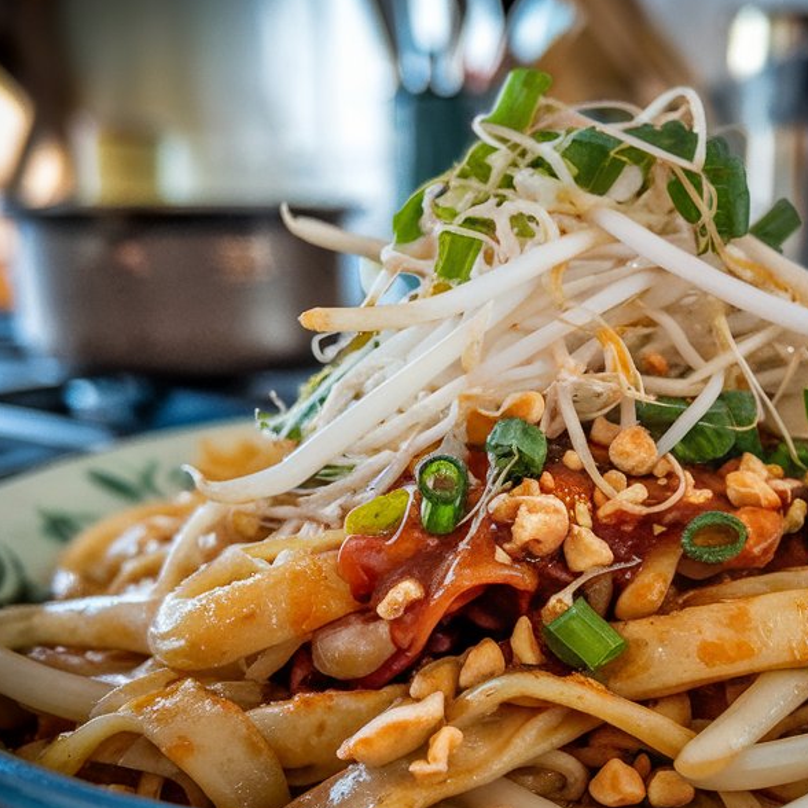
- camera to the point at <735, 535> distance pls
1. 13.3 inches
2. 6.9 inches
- 2.
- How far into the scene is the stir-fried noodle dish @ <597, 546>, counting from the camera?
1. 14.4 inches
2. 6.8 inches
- 2.
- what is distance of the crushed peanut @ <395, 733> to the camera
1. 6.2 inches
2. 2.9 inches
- 1.
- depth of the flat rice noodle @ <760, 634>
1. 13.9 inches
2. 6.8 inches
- 2.
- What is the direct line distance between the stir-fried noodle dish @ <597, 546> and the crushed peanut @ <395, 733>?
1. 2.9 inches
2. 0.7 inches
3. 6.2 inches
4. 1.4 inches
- 4.
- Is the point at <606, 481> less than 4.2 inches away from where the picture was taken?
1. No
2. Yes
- 1.
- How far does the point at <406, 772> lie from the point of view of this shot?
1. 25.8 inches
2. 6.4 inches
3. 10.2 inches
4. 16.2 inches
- 2.
